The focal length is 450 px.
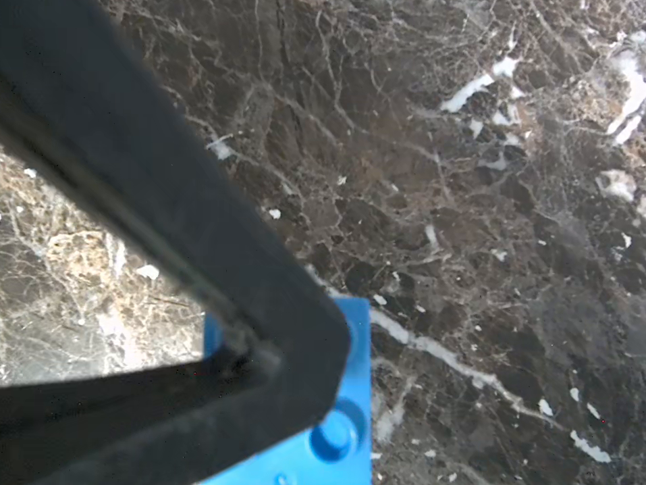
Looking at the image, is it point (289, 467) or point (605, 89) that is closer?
point (289, 467)

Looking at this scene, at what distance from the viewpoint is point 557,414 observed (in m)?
0.187

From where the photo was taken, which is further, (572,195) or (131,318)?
(572,195)

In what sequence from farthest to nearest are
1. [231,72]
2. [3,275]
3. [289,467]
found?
1. [231,72]
2. [3,275]
3. [289,467]

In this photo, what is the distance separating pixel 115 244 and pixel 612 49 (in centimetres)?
23.0

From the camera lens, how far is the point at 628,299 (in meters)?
0.201

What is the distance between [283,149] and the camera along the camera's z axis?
0.651 ft

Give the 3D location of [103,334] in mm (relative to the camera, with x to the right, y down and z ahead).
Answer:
(-89, 35, 173)

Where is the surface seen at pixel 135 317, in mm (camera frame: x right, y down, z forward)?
(-77, 29, 176)

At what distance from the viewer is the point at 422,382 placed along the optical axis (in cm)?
18.4

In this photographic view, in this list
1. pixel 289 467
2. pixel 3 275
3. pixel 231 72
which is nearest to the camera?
pixel 289 467

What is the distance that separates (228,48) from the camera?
0.206m

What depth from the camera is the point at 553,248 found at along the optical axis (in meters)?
0.202

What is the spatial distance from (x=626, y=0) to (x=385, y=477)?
223 mm

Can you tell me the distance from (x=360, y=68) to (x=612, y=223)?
12.3 centimetres

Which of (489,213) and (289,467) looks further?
(489,213)

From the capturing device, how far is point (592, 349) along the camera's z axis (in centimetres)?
19.4

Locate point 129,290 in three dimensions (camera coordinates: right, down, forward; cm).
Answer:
(-7.9, 1.9, 17.8)

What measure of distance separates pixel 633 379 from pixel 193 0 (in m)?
0.238

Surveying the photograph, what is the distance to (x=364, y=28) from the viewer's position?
215 millimetres

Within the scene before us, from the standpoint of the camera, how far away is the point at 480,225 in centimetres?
20.1

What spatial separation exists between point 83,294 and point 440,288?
0.146 m
